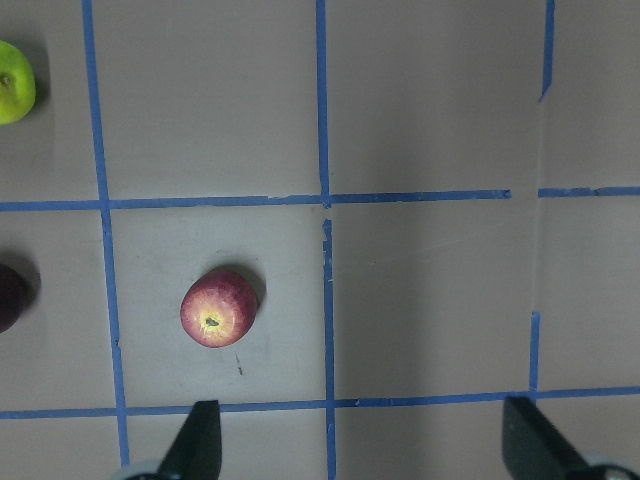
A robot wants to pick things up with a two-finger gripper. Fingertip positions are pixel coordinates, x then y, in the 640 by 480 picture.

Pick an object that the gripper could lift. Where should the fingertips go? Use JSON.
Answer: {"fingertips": [[185, 283], [258, 328]]}

